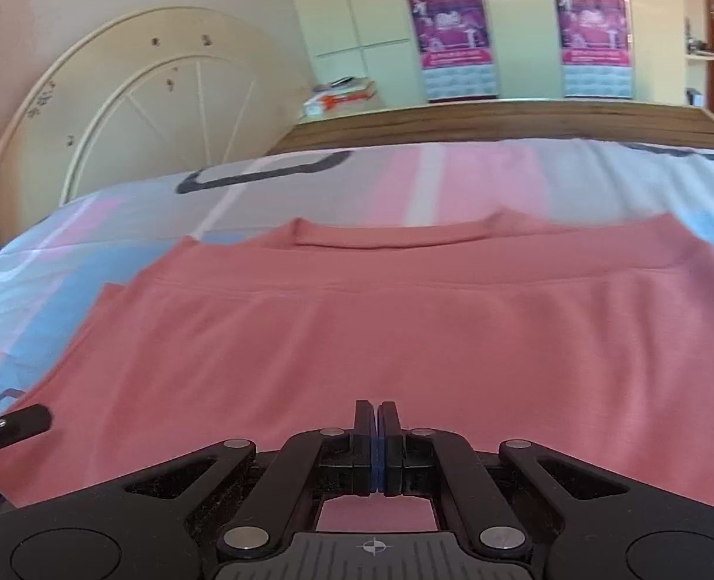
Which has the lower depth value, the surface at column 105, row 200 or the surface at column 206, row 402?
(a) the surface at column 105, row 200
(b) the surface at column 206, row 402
b
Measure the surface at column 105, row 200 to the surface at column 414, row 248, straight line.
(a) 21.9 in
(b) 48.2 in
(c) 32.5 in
a
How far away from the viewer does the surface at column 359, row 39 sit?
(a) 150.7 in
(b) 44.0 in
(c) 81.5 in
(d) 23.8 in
c
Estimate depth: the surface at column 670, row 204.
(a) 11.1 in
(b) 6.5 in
a
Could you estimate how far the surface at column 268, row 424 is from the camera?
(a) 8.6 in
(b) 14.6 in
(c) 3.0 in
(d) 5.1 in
a
